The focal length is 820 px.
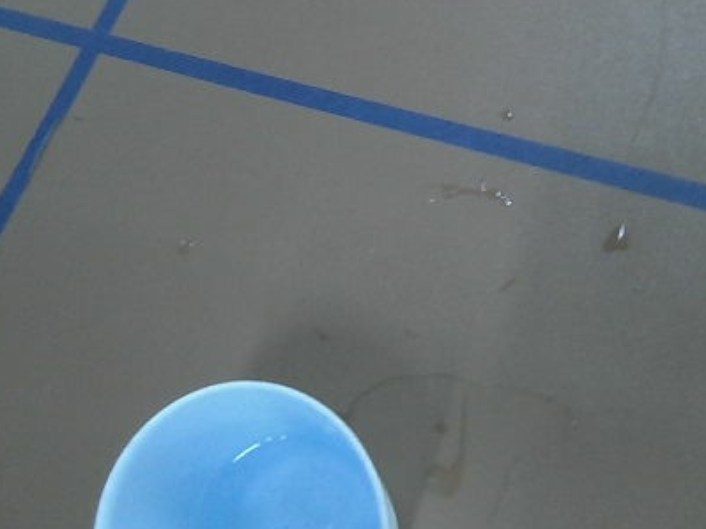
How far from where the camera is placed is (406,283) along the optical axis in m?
0.305

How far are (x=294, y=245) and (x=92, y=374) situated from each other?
92mm

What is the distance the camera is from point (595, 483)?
27.1cm

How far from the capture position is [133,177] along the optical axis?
34.5cm

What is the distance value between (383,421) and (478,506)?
0.141 feet

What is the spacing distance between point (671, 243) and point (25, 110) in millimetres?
280

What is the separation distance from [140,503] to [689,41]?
0.844 ft

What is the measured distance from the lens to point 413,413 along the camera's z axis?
11.43 inches

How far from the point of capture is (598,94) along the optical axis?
313 mm

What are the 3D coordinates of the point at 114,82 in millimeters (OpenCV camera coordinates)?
(-106, -81, 363)

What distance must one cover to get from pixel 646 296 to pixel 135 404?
19.2cm

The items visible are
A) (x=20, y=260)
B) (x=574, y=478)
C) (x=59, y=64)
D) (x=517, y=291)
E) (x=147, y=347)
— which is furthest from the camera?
(x=59, y=64)

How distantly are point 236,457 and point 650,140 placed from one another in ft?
0.619

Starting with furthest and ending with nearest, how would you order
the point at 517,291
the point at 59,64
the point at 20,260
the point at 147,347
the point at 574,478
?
the point at 59,64 > the point at 20,260 > the point at 147,347 > the point at 517,291 > the point at 574,478

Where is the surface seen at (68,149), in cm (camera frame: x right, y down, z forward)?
(-12.4, -5.0, 35.6)

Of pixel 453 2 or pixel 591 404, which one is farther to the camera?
pixel 453 2

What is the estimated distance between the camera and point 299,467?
0.284m

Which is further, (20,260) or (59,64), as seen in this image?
(59,64)

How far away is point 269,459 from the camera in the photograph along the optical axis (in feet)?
0.931

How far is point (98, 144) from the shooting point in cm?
35.4

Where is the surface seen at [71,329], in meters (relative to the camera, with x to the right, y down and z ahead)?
(-0.111, 0.026, 0.328)

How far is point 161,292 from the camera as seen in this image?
1.067ft

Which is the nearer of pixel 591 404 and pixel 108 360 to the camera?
pixel 591 404
